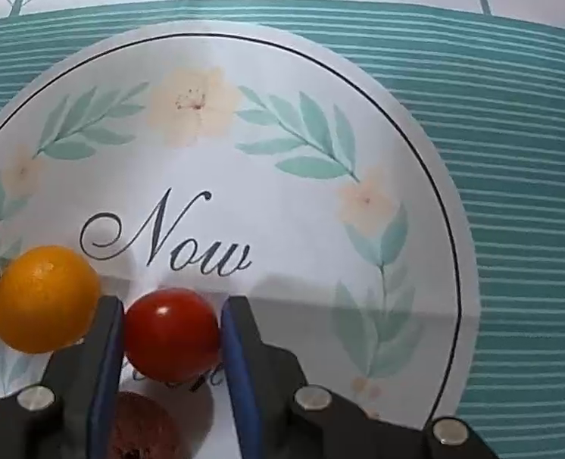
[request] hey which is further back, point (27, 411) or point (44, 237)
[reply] point (44, 237)
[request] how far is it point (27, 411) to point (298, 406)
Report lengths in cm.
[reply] 4.9
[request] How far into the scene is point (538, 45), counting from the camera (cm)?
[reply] 15.2
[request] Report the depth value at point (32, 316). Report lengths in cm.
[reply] 12.1
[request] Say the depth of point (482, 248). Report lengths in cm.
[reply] 13.9
